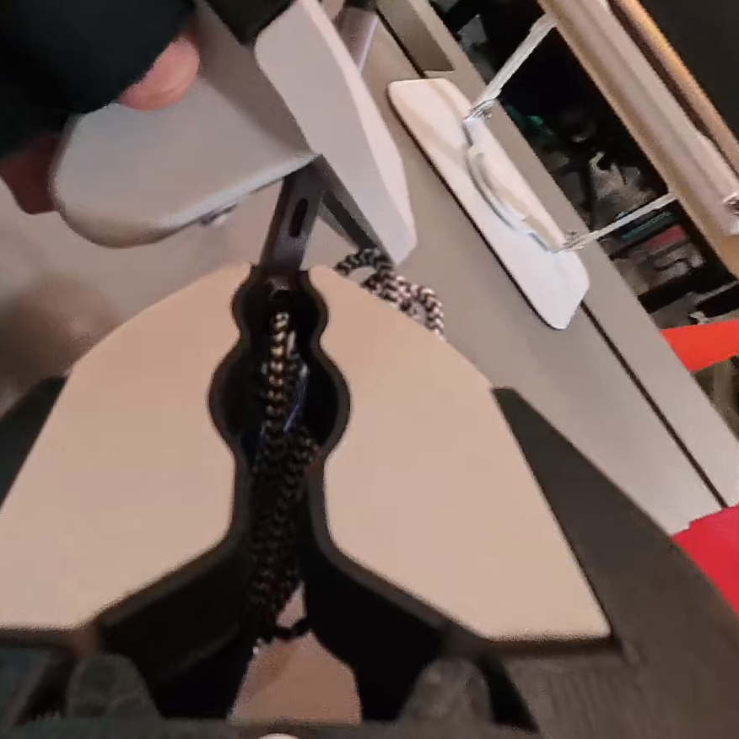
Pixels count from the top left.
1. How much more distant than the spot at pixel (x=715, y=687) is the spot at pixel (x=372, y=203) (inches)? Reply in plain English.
Looks like 2.5 inches.
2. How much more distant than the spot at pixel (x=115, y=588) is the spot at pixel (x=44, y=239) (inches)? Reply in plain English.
Looks like 5.6 inches.
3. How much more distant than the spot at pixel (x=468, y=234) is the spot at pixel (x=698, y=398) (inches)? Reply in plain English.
Looks like 9.4 inches.
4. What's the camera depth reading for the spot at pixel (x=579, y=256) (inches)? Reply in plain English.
That's 26.1 inches.
